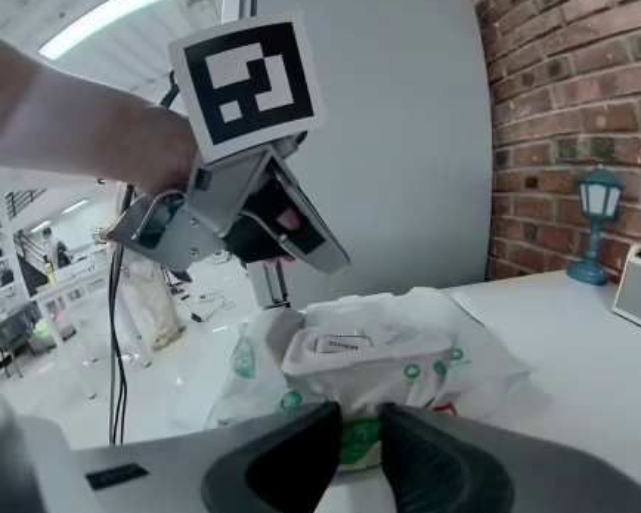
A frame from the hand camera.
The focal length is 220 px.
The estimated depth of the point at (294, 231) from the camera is 15.4 cm.
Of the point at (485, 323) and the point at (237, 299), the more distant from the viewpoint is the point at (237, 299).
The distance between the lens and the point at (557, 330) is 13.5 cm.
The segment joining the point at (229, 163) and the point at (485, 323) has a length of 24.4 cm.
